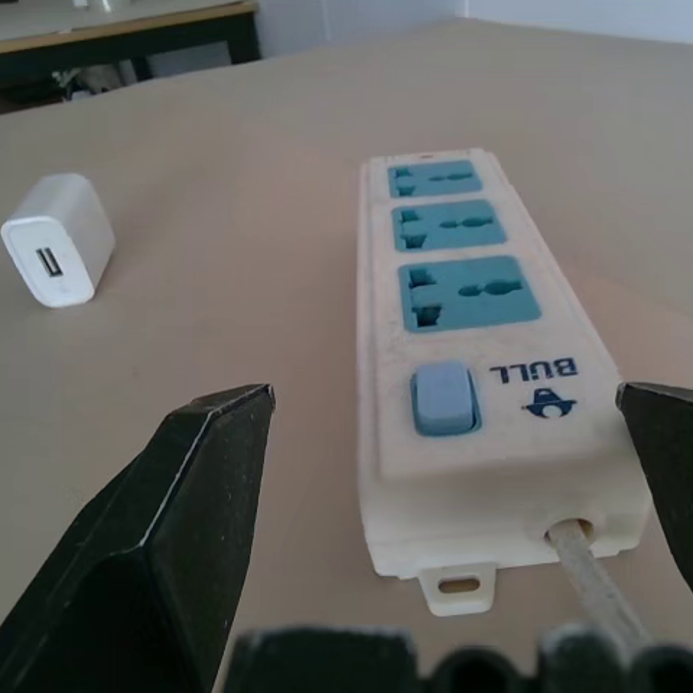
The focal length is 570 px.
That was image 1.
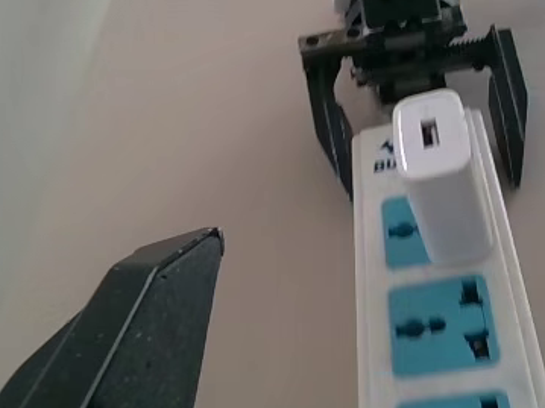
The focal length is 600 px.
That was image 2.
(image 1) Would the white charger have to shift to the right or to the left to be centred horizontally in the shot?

Right

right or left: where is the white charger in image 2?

Right

